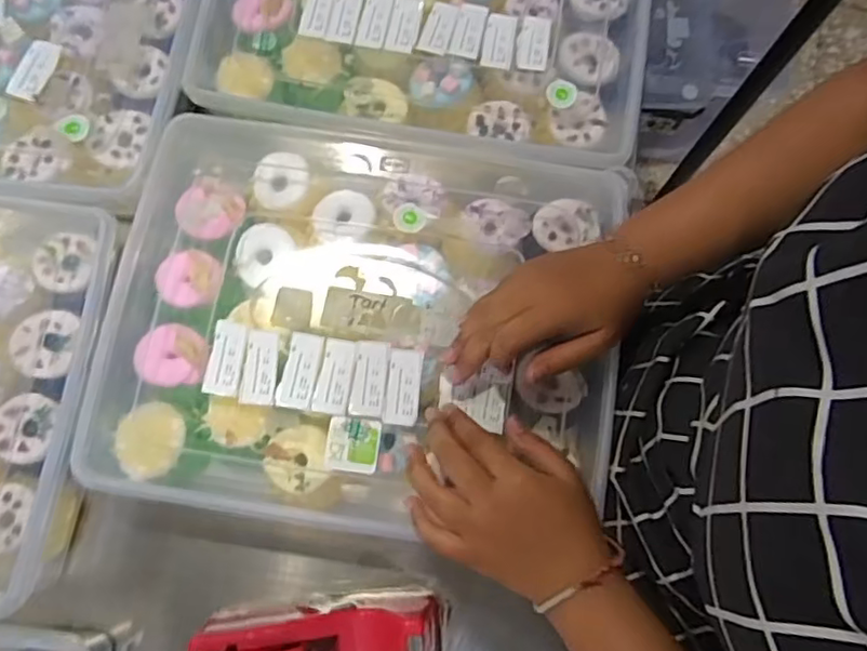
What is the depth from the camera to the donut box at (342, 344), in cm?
49.6
